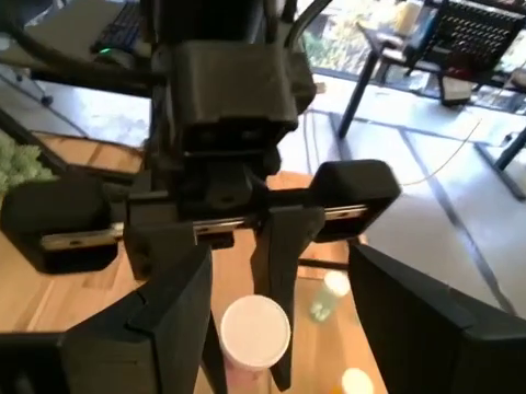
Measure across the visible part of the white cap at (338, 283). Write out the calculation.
True size ≈ 2.6 cm
Edge pixels: (327, 273), (347, 292)
Apparent size = sqrt((347 - 327)^2 + (292 - 273)^2) = 28 px
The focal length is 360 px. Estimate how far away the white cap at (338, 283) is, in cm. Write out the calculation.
Depth = focal length * true size / apparent size = 360 * 2.6 / 28 = 33.4 cm
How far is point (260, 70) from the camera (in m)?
0.145
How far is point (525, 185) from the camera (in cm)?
286.5
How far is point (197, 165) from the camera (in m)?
0.172
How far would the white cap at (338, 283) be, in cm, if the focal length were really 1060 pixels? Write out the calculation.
Depth = focal length * true size / apparent size = 1060 * 2.6 / 28 = 98.4 cm
